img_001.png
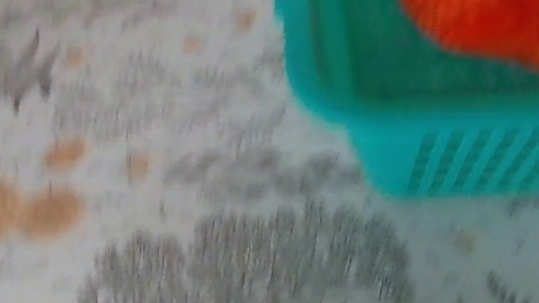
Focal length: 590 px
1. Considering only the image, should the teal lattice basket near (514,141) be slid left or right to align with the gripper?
left
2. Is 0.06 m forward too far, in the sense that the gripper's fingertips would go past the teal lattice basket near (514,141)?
no
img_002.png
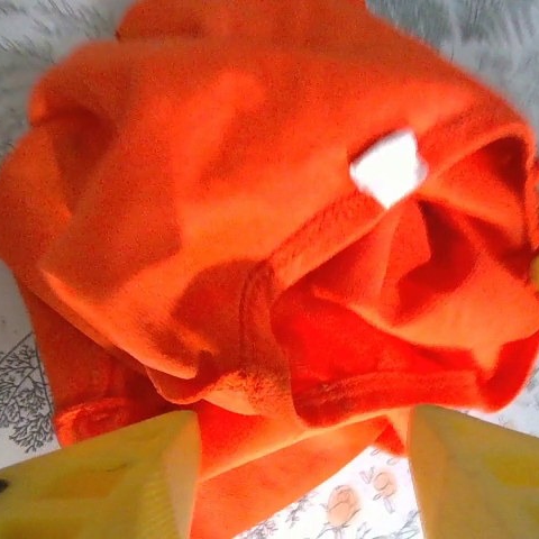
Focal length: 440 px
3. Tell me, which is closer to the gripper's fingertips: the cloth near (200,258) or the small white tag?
cloth
